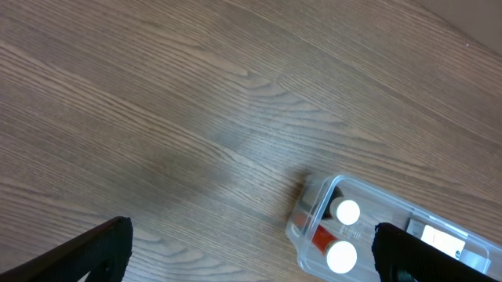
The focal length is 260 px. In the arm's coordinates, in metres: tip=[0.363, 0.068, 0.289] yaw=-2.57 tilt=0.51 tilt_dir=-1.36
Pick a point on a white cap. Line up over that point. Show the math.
White cap: at (340, 254)
Going straight down, the gripper lands at: (214, 167)
Gap right in the image ~ 0.129 m
Gap up in the image ~ -0.083 m
Image right, in the arm's axes = (cos(yaw), sin(yaw)) = (cos(-2.57), sin(-2.57)) = (-0.841, -0.541)
Image up, in the arm's axes = (-sin(yaw), cos(yaw)) = (0.541, -0.841)
Move = gap right * image right + gap up * image up = 0.129 * (-0.841, -0.541) + (-0.083) * (0.541, -0.841) = (-0.153, 0.000) m
Target = tip + move = (0.363, 0.068) + (-0.153, 0.000) = (0.210, 0.068) m
Distance to move = sqrt((-0.153)**2 + 0.000**2) = 0.153 m
Already lined up (within 0.02 m)? 0.153 >= 0.02, so no
